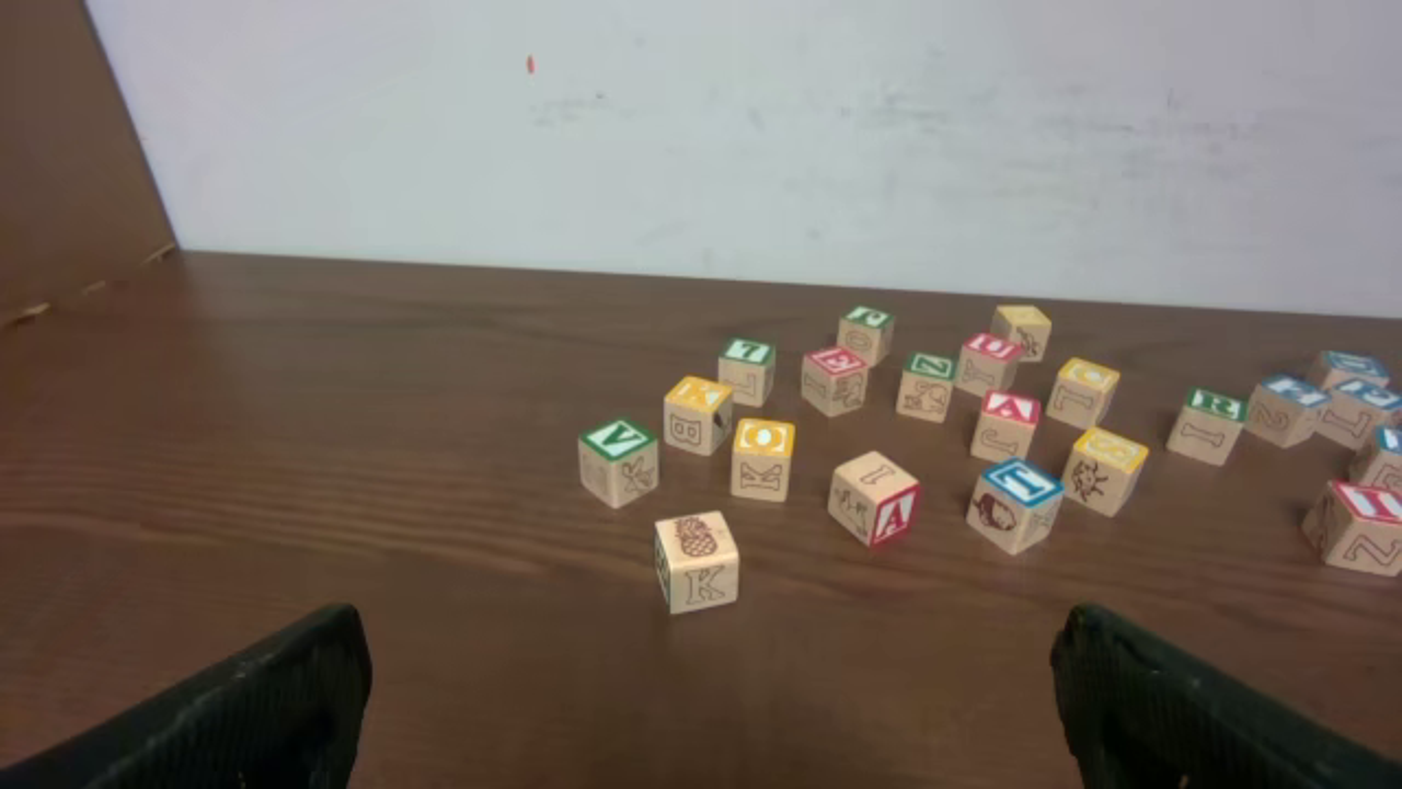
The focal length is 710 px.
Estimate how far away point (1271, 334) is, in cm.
55.4
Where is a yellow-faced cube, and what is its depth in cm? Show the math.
Position in the image: (761, 459)
Edges: (759, 497), (765, 421)
Size in the image = sqrt((765 - 759)^2 + (497 - 421)^2) = 76 px
Real size: about 4.0 cm
Distance = focal length * real size / size in the image = 710 * 4.0 / 76 = 37.4 cm
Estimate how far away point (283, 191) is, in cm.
61.8
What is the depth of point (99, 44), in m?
0.57
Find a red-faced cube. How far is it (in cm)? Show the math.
Position in the image: (1010, 415)
Edges: (980, 421), (1032, 436)
Size in the image = sqrt((1032 - 980)^2 + (436 - 421)^2) = 54 px
Real size: about 2.8 cm
Distance = focal length * real size / size in the image = 710 * 2.8 / 54 = 36.8 cm
